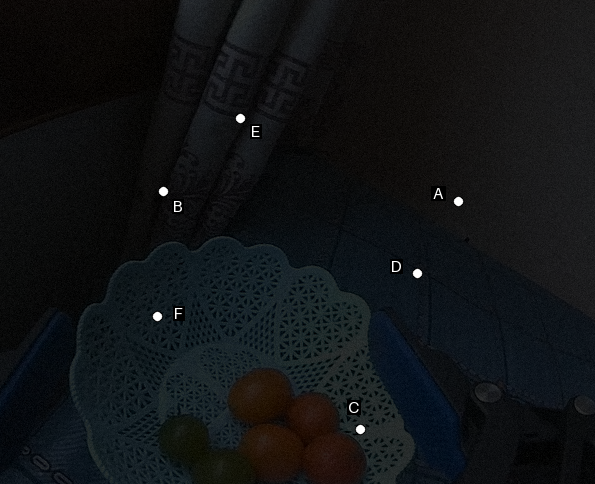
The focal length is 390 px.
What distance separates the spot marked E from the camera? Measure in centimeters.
27.1
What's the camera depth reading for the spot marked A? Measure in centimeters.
120.2
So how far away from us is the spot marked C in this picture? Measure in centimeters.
24.6
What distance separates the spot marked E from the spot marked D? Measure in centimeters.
29.5
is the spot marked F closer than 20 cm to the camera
No.
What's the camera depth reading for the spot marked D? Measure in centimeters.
46.0
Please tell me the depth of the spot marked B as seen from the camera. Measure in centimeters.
31.4
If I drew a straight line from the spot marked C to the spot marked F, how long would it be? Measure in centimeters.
16.0
